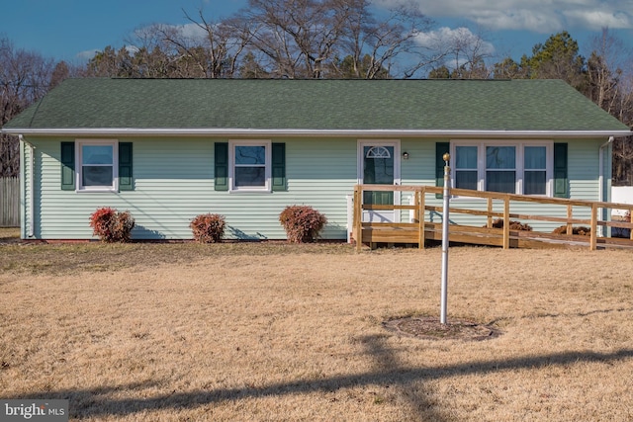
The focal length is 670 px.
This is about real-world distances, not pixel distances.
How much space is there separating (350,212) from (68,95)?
7.81 m

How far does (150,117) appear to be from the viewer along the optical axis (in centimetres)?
1553

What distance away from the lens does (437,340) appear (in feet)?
19.7

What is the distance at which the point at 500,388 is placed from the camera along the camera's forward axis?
15.4 ft

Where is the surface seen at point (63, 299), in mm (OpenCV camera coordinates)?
(-2937, 1034, 7840)

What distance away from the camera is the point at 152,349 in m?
5.68

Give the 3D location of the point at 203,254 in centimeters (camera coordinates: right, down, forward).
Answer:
(-216, 83, 1284)

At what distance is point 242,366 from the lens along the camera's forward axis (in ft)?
17.1

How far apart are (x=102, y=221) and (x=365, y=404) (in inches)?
452

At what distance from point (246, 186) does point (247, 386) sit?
10.9 meters

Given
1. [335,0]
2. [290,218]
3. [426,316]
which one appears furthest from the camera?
[335,0]

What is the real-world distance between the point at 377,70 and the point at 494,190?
72.8 ft

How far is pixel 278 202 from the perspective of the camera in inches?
606

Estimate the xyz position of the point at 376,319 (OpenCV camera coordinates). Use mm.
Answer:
(610, 1110, 6883)

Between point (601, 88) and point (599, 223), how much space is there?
25.9 meters

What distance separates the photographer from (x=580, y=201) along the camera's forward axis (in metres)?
14.1

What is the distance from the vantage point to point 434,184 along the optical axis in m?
15.3

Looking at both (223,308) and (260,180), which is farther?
(260,180)

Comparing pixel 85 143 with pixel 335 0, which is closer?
pixel 85 143

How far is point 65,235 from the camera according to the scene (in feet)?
50.5

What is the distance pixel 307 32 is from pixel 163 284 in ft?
94.8

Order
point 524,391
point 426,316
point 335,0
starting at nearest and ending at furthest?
point 524,391 < point 426,316 < point 335,0

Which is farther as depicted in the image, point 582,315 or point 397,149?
point 397,149
